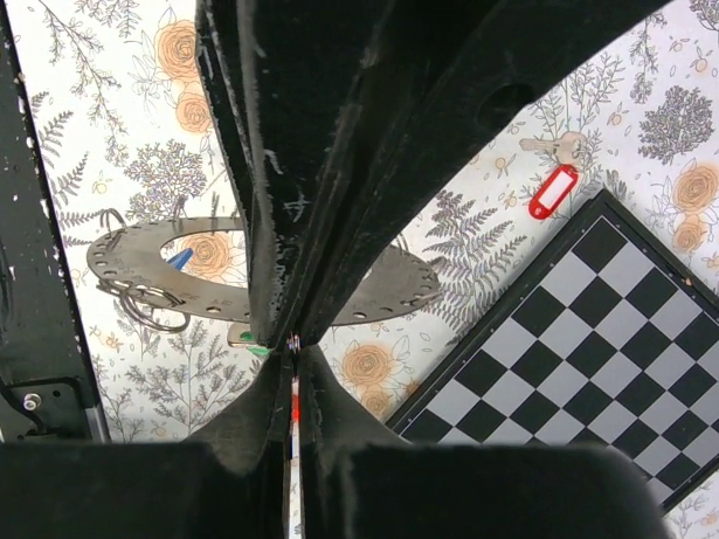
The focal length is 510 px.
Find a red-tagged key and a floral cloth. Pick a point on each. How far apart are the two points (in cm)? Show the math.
Red-tagged key: pixel (561, 180), depth ≈ 40.6 cm
Floral cloth: pixel (668, 111), depth ≈ 39.7 cm
Gap across the image ≈ 9.7 cm
Depth gap = 40.6 - 39.7 = 0.9 cm
Distance = √(gap across the image² + depth gap²) = √(9.7² + 0.9²) = 9.7 cm
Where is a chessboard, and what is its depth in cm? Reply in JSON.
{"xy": [609, 357], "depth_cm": 44.6}
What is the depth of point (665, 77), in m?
0.388
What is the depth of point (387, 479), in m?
0.032
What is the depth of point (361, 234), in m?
0.096
